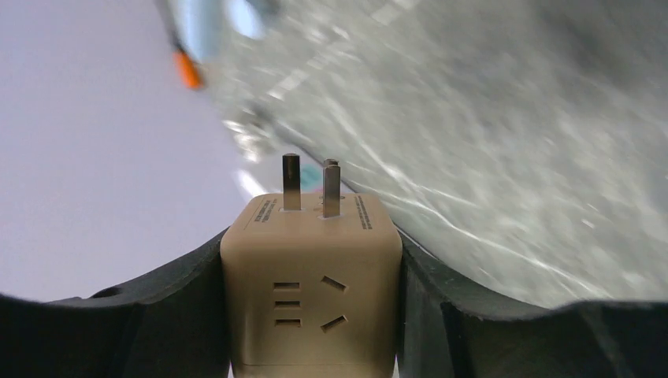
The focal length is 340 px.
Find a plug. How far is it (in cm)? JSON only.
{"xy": [312, 244], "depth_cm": 10.1}
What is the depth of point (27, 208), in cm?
51.0
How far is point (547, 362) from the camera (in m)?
0.05
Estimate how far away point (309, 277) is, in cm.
10.2
